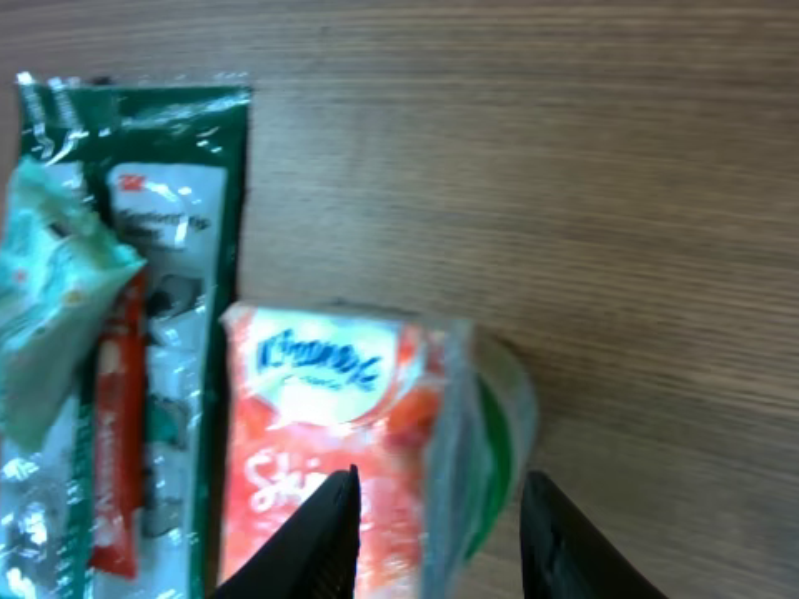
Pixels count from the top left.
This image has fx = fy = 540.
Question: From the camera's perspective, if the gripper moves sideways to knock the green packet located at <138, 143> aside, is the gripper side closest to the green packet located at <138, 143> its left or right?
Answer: left

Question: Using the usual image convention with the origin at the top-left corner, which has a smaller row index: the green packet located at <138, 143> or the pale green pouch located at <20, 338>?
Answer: the green packet

